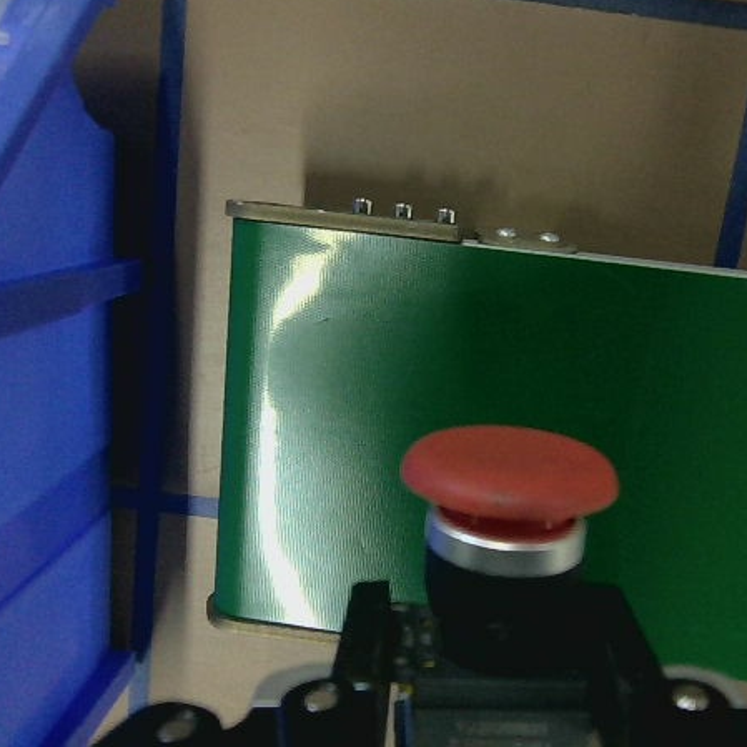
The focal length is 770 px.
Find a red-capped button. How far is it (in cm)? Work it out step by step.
Location: (511, 473)
Opposite edges: (404, 460), (618, 487)
Size in the image = √((618 − 404)² + (487 − 460)²) = 216 px
Actual size ≈ 4.1 cm
Depth = focal length × actual size / size in the image = 770 × 4.1 / 216 = 14.6 cm
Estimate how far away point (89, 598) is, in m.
0.34
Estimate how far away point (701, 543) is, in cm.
28.0
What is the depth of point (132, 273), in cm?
32.2
